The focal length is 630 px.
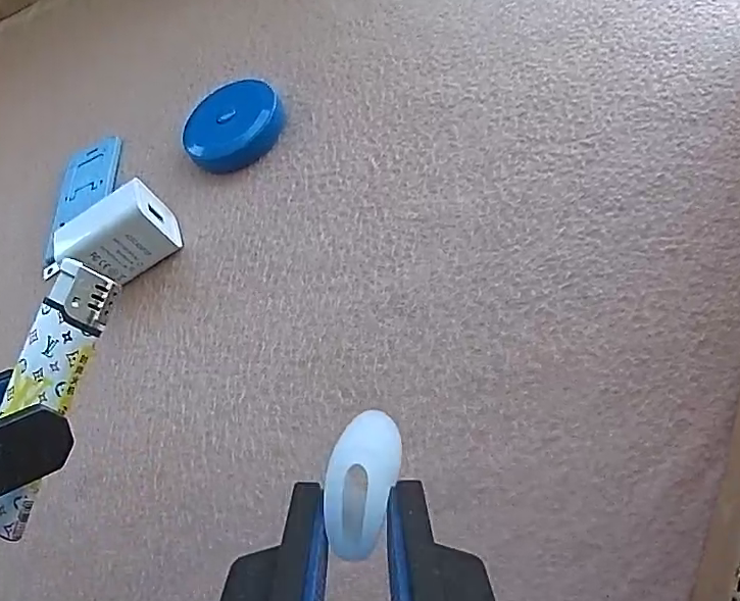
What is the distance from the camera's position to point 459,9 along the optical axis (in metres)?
0.28

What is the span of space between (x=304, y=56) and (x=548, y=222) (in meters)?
0.16

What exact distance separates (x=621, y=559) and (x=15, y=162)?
40.5cm

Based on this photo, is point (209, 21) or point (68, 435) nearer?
point (68, 435)

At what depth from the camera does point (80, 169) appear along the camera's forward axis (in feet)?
1.05

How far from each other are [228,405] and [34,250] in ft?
0.56

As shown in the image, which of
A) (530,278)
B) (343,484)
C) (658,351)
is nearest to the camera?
(343,484)

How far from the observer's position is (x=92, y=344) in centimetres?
16.2

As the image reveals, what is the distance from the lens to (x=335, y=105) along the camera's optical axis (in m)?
0.28

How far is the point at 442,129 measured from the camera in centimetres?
25.3

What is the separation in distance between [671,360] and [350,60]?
0.20 meters

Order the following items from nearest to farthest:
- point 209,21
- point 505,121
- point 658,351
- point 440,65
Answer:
point 658,351
point 505,121
point 440,65
point 209,21

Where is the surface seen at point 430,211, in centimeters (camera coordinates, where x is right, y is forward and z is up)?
(2.3, 23.6, 3.4)

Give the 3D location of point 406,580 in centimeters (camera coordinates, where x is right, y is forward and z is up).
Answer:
(0.6, 8.8, -4.2)

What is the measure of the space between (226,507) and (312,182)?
0.14 m

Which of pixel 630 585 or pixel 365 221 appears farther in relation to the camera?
pixel 365 221

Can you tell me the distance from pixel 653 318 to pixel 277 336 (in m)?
0.13

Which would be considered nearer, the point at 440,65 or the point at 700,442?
the point at 700,442

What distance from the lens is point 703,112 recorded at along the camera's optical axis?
217 millimetres

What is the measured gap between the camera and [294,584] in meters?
0.09

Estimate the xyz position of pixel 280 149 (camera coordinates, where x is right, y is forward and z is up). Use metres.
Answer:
(-0.040, 0.278, 0.069)

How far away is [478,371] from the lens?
20.2 centimetres

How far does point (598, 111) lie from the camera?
0.761 feet
